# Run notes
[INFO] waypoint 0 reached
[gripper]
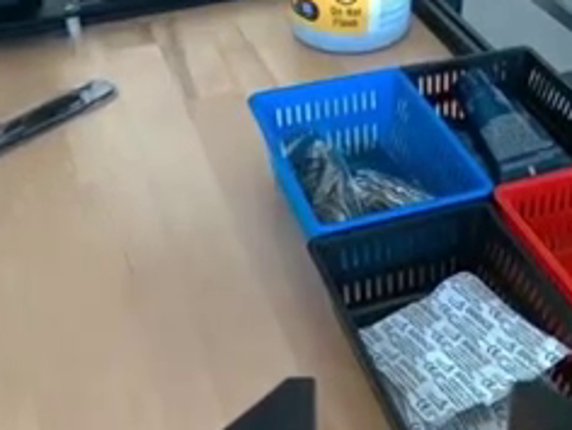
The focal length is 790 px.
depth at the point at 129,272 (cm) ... 50.1
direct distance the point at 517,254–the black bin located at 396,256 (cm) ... 7.0
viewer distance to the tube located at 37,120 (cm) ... 63.6
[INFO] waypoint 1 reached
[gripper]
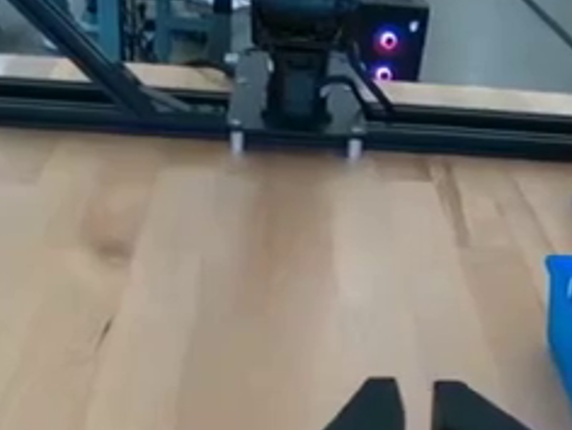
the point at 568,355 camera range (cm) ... 44.3
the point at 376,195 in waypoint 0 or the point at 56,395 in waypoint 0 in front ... point at 56,395 in waypoint 0
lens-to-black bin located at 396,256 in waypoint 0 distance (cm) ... 45.6
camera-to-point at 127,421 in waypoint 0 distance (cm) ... 41.2
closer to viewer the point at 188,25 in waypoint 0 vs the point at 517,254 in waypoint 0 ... point at 517,254 in waypoint 0
